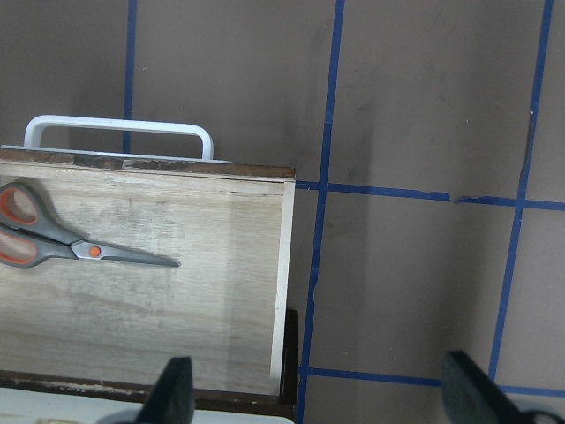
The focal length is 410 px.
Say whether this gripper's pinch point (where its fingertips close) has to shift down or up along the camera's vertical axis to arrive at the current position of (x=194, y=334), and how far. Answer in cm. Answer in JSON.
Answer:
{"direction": "down", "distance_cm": 6.3}

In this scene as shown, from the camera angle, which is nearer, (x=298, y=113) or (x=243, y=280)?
(x=243, y=280)

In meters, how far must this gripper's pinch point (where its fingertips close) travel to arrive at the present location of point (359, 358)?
0.400

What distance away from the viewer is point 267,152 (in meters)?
0.500

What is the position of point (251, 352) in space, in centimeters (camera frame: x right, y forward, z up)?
(-3.6, 40.3, -14.1)

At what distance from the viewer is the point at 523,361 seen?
1.713ft

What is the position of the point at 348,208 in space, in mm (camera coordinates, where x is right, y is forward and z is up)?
(75, 505, 1)

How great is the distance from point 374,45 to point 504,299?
35.3 centimetres

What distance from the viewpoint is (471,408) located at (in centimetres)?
12.1

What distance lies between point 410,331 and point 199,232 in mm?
303

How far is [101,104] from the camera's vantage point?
500 millimetres

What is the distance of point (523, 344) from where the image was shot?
0.519 meters

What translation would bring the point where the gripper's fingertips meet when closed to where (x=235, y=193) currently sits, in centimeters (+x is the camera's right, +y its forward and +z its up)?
(-6.2, 23.9, 7.6)

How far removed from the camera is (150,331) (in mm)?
404

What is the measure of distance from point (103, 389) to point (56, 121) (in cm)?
23.3

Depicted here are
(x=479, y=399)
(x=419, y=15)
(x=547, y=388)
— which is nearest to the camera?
(x=479, y=399)

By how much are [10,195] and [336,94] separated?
0.365 meters

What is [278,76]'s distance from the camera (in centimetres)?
48.8

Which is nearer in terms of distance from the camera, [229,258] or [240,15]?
[229,258]

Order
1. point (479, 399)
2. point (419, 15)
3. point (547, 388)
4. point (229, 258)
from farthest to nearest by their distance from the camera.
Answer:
point (547, 388)
point (419, 15)
point (229, 258)
point (479, 399)

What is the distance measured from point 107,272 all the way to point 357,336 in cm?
31.1

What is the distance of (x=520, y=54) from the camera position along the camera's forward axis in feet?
1.559

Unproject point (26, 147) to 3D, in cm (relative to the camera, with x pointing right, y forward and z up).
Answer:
(-22.7, 35.3, 5.3)

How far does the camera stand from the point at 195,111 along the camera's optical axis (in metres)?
0.497

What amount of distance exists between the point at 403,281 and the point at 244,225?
0.233 metres

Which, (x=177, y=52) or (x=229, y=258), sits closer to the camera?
(x=229, y=258)

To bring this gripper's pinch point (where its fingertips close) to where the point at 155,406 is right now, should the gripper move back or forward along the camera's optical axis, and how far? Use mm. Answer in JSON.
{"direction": "back", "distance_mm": 48}
